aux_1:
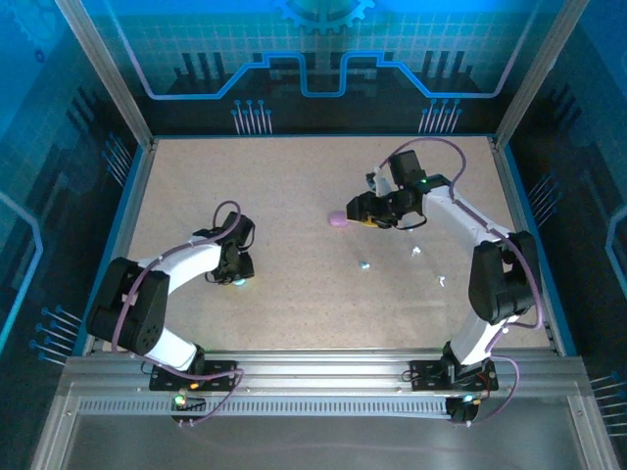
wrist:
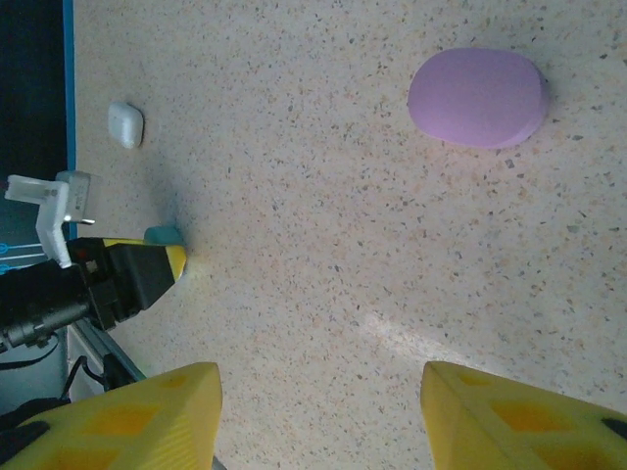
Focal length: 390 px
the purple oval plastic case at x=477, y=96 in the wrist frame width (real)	4.1 cm.
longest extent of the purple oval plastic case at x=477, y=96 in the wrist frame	5.9 cm.
